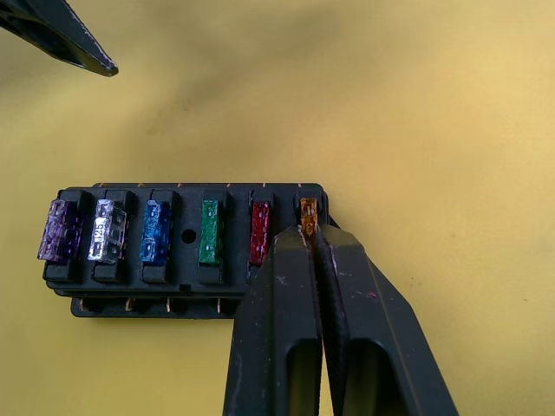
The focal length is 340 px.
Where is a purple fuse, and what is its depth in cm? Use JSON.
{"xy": [61, 230], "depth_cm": 11.8}
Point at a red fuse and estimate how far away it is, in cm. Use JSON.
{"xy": [258, 232], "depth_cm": 12.1}
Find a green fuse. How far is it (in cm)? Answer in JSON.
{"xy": [210, 230], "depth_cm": 11.8}
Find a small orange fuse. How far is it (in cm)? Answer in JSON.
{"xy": [308, 214], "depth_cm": 11.1}
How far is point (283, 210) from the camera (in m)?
0.129
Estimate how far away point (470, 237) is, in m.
0.135
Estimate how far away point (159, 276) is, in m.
0.115
